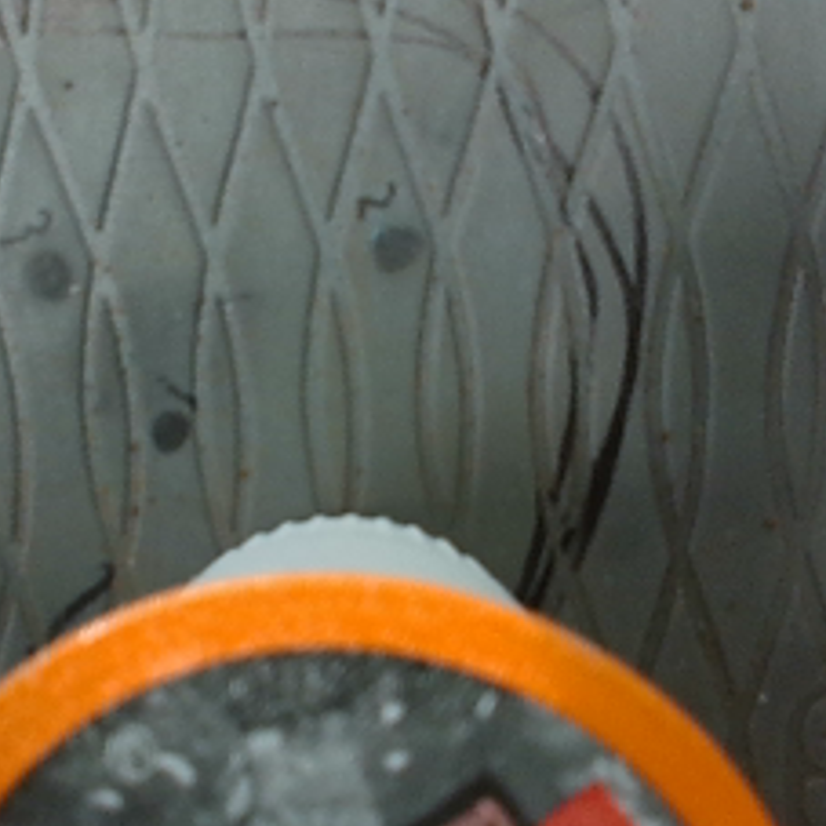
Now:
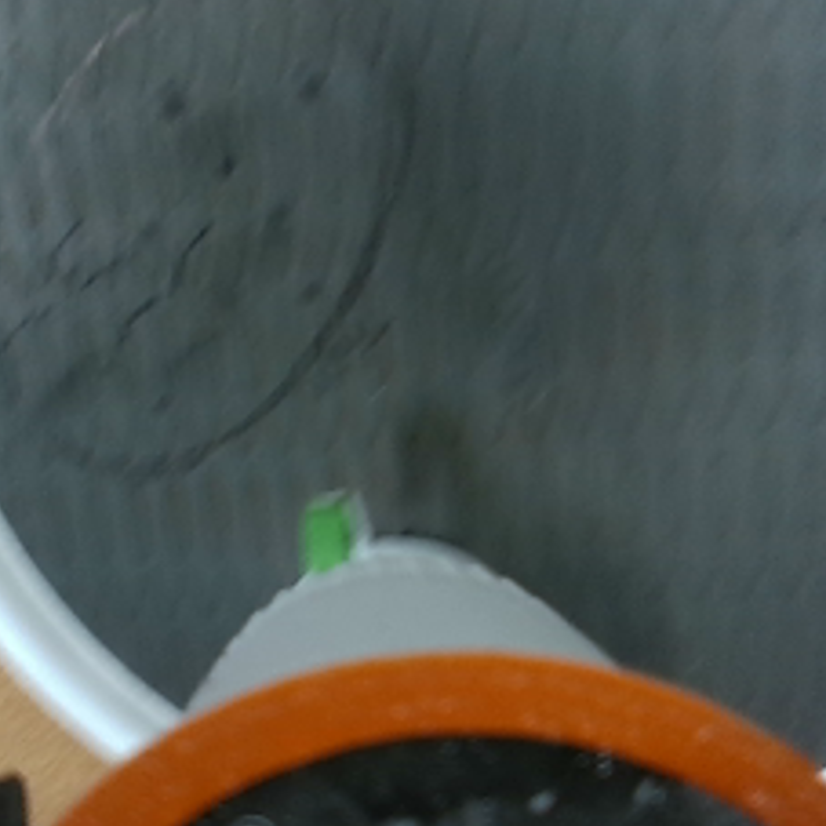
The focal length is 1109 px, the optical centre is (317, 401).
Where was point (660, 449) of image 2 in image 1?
out of view
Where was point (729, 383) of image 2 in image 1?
out of view
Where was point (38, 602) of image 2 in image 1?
out of view
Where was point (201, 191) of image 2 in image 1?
[93, 497]
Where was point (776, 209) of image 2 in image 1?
out of view
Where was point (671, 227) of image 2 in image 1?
out of view
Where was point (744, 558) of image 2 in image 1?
out of view
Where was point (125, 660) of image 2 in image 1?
out of view
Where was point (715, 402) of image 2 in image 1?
out of view
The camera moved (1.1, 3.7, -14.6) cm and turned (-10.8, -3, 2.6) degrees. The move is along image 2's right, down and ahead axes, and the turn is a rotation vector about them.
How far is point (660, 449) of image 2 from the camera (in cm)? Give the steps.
In image 1: out of view, so can't triangulate
Estimated depth ~ 25.5 cm
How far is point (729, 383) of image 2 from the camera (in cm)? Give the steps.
In image 1: out of view, so can't triangulate
Estimated depth ~ 24.8 cm
